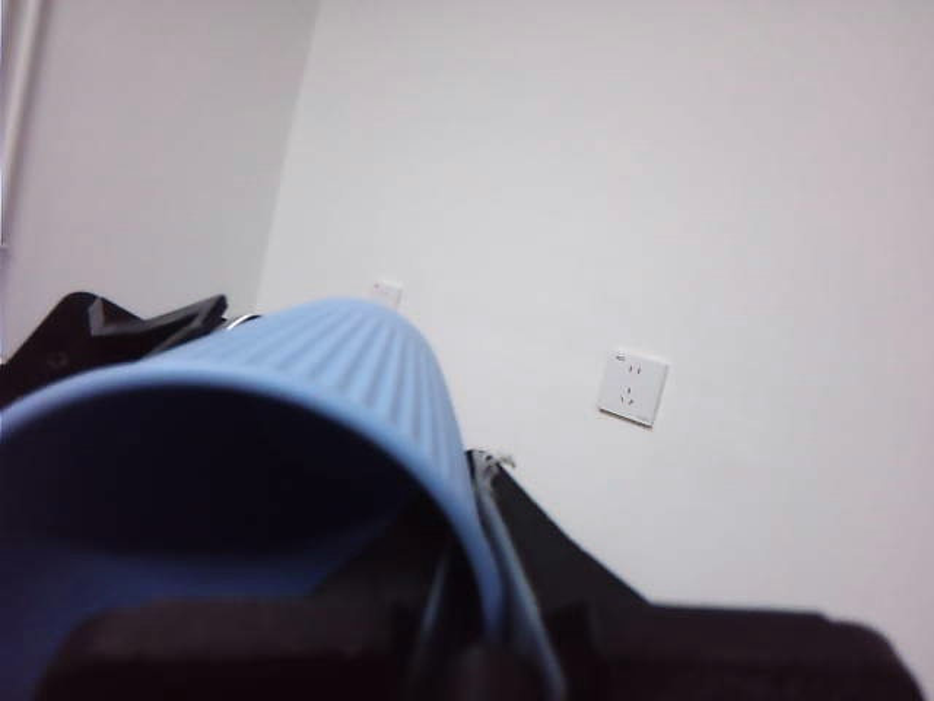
(1) How wide is the socket, so I know how far to open the claw?
Solution: 8.4 cm
(2) distance camera the socket
Solution: 90.1 cm
